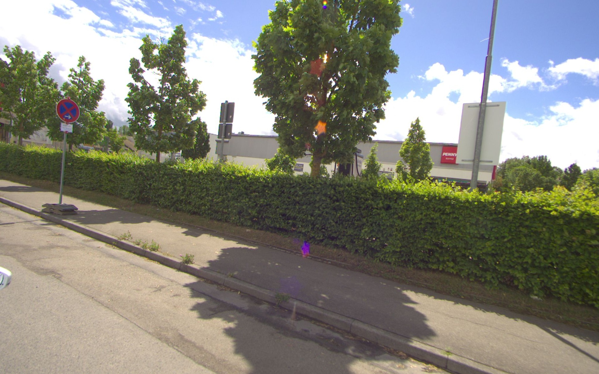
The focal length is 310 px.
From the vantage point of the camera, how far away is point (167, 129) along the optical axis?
34.4 feet

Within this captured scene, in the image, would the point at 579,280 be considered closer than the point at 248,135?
Yes

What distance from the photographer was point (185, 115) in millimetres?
10130

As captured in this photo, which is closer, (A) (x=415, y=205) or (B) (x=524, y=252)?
(B) (x=524, y=252)

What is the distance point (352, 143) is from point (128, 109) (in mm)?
7729

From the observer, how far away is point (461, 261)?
547 cm

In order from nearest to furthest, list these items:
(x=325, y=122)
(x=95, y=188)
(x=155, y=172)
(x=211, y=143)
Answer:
(x=325, y=122), (x=155, y=172), (x=95, y=188), (x=211, y=143)

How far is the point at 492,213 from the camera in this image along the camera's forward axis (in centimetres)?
519

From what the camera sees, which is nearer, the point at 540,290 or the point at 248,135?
the point at 540,290

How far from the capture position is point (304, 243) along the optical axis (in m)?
7.21

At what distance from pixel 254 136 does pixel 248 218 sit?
154ft

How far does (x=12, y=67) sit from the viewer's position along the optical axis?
18.9 m

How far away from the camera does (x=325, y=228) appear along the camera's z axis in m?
6.99

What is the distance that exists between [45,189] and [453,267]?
15.8m

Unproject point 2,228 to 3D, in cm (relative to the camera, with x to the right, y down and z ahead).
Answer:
(-619, 66, 638)

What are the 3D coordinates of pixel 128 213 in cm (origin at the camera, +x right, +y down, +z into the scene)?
(-530, 54, 946)

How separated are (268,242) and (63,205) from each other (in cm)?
718

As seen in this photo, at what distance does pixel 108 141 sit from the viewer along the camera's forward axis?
4350 cm

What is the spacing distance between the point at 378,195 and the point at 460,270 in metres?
1.94

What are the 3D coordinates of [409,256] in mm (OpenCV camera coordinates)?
(2088, 1134, 5939)

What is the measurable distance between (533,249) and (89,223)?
920cm

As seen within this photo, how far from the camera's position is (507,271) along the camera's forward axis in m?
5.07

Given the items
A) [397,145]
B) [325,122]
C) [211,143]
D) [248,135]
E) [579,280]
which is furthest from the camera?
[211,143]
